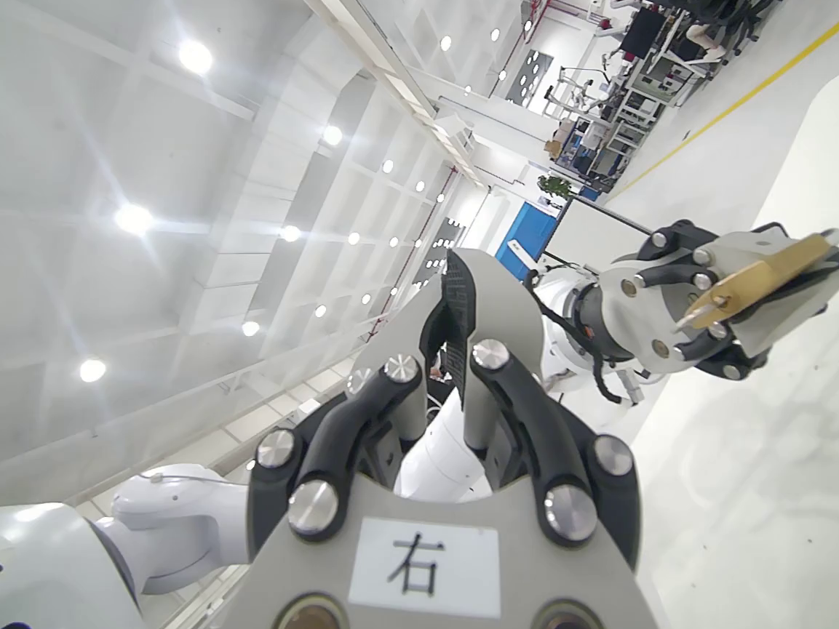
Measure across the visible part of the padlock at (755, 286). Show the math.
True size ≈ 1.3 cm
Endpoints: (744, 267), (762, 298)
Size in the image = √((762 − 744)² + (298 − 267)²) = 36 px
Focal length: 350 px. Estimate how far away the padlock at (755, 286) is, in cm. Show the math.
Depth = focal length × true size / size in the image = 350 × 1.3 / 36 = 12.6 cm
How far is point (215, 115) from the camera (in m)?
3.263
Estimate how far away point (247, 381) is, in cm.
492.4
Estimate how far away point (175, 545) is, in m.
0.388
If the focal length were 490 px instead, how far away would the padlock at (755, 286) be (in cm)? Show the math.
Depth = focal length × true size / size in the image = 490 × 1.3 / 36 = 17.7 cm
